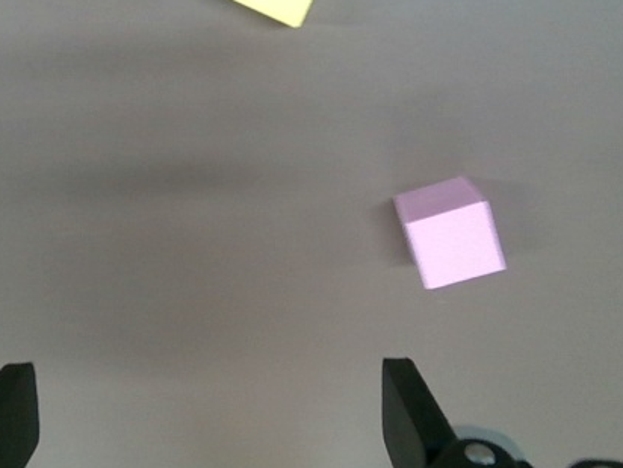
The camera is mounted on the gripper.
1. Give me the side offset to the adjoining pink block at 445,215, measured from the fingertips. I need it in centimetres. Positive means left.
-16.2
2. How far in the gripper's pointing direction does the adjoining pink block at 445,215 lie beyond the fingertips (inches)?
10.9
